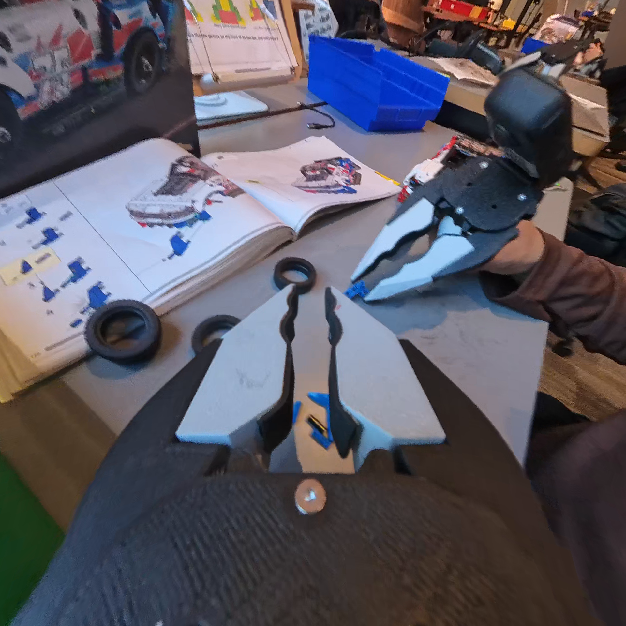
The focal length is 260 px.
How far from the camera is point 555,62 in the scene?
2.257ft

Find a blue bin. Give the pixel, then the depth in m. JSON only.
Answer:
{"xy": [372, 84], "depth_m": 0.524}

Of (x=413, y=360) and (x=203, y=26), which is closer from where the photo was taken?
(x=413, y=360)

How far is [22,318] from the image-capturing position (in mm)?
188

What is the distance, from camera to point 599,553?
0.177 metres

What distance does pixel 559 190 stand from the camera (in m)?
0.570

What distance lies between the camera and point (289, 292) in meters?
0.123

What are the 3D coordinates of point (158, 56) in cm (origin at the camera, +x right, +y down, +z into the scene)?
(-16.3, -27.2, 27.8)

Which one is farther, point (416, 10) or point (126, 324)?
point (416, 10)

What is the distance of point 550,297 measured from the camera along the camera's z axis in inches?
10.72

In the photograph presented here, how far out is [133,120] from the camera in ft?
0.966

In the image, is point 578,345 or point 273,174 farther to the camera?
point 578,345

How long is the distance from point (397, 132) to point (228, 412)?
2.452 ft

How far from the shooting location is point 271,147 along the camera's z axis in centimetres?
45.6

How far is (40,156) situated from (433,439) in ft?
1.303

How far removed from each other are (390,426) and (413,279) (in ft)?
0.640

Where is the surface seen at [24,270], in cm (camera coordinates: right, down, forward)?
(-22.8, -3.3, 20.7)

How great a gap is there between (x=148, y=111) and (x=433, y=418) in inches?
16.17
